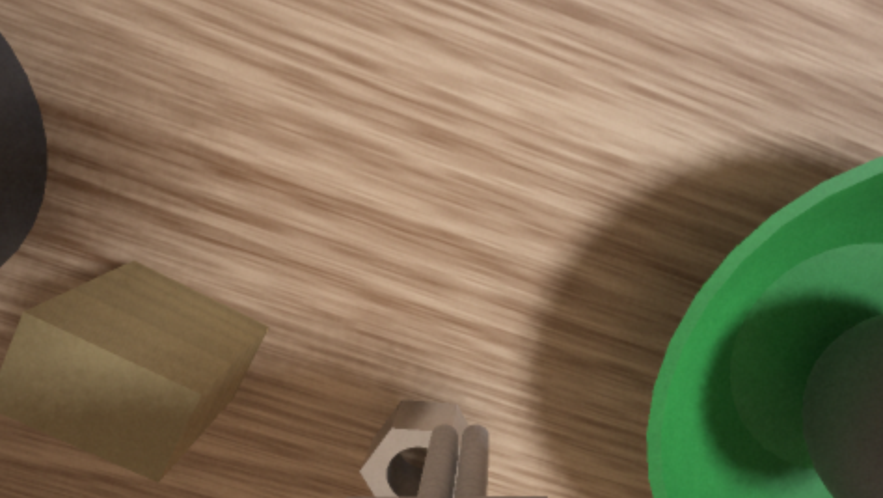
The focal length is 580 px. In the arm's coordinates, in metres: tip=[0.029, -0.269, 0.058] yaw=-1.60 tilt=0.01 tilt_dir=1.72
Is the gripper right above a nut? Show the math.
Nut: pixel (403, 435)
Where the gripper would land: (470, 381)
Gap right in the image ≈ -0.016 m
Gap up in the image ≈ -0.007 m
Image right, in the arm's axes = (cos(yaw), sin(yaw)) = (cos(-1.60), sin(-1.60)) = (-0.029, -1.000)
Image up, in the arm's axes = (-sin(yaw), cos(yaw)) = (1.000, -0.029)
Move = gap right · image right + gap up · image up = -0.016 · (-0.029, -1.000) + (-0.007) · (1.000, -0.029) = (-0.007, 0.016) m
Target = tip + move = (0.029, -0.269) + (-0.007, 0.016) = (0.022, -0.253) m
Distance to move = √((-0.007)² + 0.016²) = 0.017 m
Lined up (within 0.02 m)? 0.017 < 0.02, so yes
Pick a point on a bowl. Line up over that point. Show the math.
Bowl: pixel (848, 267)
Where the gripper would land: (470, 381)
Gap right in the image ≈ 0.095 m
Gap up in the image ≈ 0.035 m
Image right, in the arm's axes = (cos(yaw), sin(yaw)) = (cos(-1.60), sin(-1.60)) = (-0.029, -1.000)
Image up, in the arm's axes = (-sin(yaw), cos(yaw)) = (1.000, -0.029)
Move = gap right · image right + gap up · image up = 0.095 · (-0.029, -1.000) + 0.035 · (1.000, -0.029) = (0.032, -0.096) m
Target = tip + move = (0.029, -0.269) + (0.032, -0.096) = (0.061, -0.365) m
Distance to move = √(0.032² + (-0.096)²) = 0.101 m
Lined up to begin with (within 0.02 m)? 0.101 ≥ 0.02, so no
